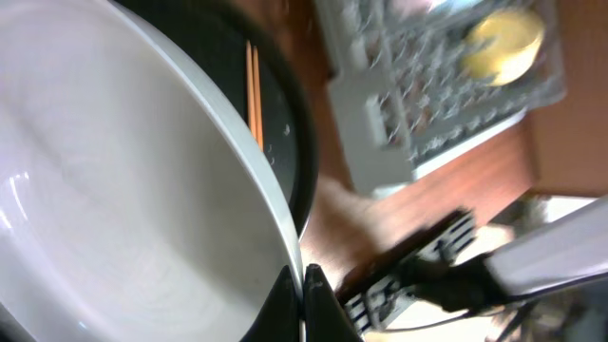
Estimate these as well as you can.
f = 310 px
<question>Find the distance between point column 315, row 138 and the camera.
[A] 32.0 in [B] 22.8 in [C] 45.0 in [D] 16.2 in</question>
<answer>[D]</answer>
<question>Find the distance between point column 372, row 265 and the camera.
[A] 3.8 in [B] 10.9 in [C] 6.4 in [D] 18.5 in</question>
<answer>[D]</answer>
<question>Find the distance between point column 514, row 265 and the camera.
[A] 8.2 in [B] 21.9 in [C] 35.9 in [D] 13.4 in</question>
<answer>[D]</answer>
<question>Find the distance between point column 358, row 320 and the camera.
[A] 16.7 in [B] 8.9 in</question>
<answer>[A]</answer>
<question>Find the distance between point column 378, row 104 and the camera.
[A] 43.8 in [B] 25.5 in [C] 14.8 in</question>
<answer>[C]</answer>
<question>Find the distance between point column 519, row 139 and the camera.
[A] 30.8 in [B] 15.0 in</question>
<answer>[A]</answer>
